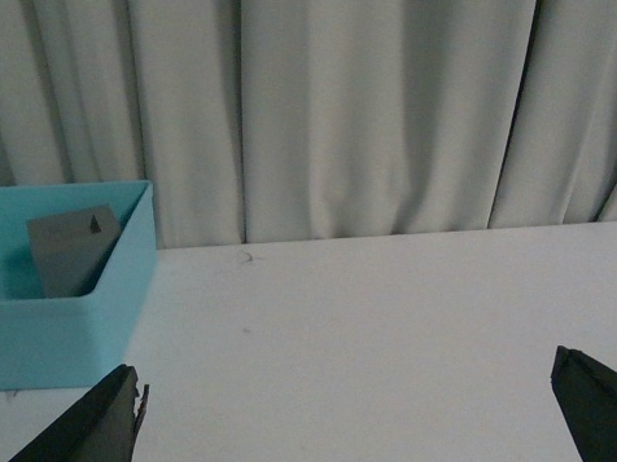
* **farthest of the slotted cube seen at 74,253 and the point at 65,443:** the slotted cube seen at 74,253
